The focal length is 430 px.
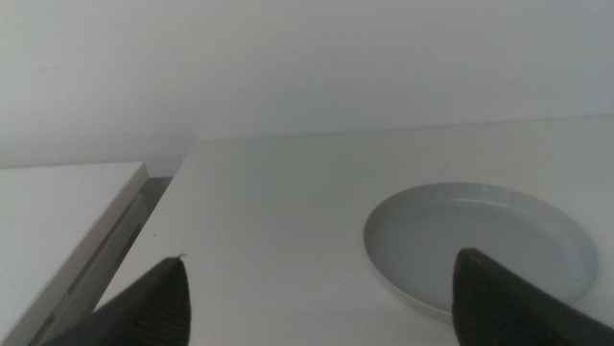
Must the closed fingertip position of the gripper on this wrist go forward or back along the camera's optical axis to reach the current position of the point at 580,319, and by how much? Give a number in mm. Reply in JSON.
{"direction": "back", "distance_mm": 39}

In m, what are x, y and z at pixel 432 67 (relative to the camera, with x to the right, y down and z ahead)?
(0.163, -0.146, 0.590)

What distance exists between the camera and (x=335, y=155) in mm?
569

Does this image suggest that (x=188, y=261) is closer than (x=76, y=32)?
Yes

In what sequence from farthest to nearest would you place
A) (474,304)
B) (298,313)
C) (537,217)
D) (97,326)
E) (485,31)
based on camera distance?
(485,31), (537,217), (298,313), (474,304), (97,326)

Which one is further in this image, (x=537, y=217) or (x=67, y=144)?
(x=67, y=144)

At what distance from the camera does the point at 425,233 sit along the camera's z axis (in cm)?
40.2

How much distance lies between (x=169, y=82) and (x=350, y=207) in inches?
12.82

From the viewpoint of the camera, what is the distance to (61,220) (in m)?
0.481

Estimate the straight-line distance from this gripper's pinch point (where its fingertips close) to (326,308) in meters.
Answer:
0.228

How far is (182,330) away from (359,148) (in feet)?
1.590

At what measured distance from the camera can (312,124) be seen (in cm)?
63.4

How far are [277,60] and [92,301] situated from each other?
0.364m

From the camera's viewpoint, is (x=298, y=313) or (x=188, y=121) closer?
(x=298, y=313)

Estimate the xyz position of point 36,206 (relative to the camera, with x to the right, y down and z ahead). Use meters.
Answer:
(-0.325, 0.036, 0.515)

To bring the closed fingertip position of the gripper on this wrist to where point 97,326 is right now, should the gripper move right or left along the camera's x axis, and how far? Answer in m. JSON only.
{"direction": "left", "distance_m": 0.044}

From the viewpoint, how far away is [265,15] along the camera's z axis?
0.559 metres

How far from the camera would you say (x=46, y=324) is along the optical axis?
381 millimetres

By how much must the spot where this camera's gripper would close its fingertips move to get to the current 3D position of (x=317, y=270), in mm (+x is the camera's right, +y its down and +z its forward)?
(1, 53, 255)

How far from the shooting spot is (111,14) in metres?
0.561

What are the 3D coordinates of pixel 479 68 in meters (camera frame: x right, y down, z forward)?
(0.226, -0.144, 0.590)

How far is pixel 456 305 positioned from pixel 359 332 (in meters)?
0.210

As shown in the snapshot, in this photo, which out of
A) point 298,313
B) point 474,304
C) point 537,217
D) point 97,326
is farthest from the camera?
point 537,217

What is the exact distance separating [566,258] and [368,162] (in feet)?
0.805

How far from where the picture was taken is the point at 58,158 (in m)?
0.669

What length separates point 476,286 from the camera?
0.339 feet

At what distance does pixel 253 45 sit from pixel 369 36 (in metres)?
0.154
